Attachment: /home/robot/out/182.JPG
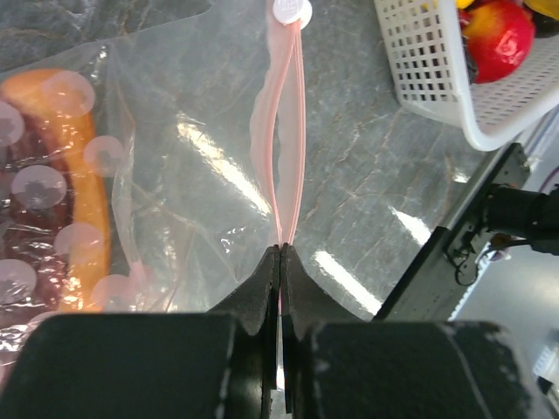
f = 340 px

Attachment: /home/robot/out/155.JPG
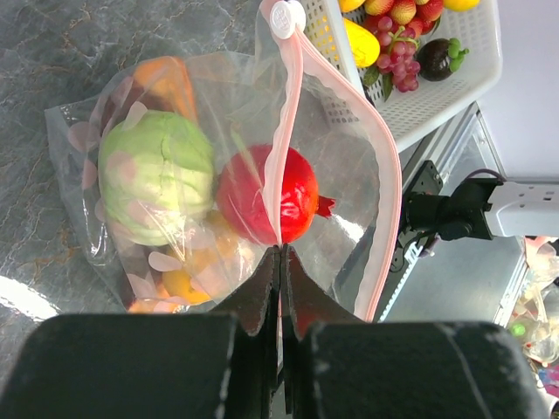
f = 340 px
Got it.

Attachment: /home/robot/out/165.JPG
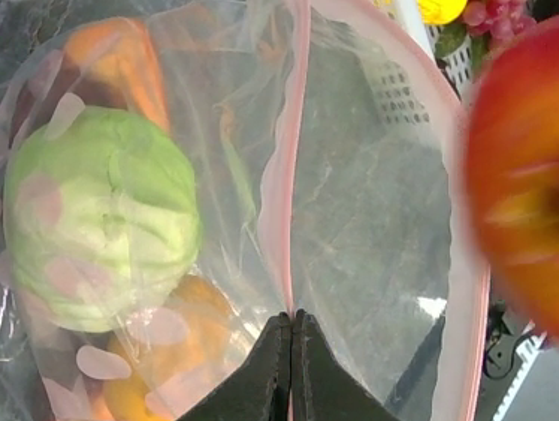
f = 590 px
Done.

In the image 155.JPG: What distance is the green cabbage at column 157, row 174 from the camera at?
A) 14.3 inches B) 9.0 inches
B)

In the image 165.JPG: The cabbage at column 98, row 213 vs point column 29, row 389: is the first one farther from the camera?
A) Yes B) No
B)

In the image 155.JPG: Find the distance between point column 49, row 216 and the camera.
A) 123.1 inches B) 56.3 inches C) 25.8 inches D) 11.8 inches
D)

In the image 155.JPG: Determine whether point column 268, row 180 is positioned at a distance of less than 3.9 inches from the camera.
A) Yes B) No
B)

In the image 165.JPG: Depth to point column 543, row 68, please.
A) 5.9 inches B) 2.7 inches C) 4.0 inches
C)

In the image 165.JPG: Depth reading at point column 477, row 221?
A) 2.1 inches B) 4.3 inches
B)

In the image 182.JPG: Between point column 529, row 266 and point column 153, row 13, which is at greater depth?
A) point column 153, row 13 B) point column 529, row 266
B)

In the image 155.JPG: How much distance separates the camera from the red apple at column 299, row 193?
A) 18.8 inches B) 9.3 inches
B)

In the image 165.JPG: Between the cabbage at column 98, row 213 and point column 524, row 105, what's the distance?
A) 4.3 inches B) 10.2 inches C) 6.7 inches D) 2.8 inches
C)

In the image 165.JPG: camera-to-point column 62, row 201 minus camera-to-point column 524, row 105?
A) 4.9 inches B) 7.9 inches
A)

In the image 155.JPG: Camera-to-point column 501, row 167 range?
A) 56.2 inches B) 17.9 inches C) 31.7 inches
C)

